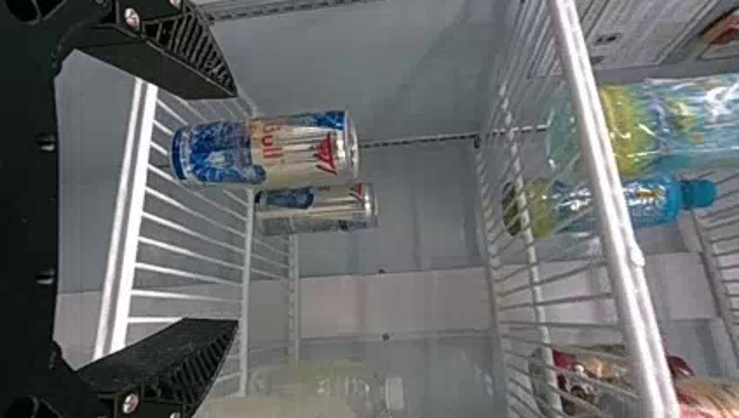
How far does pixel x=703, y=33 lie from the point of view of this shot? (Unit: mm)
371 mm
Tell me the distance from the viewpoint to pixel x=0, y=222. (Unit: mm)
69 mm
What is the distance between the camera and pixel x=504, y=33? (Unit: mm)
356 mm
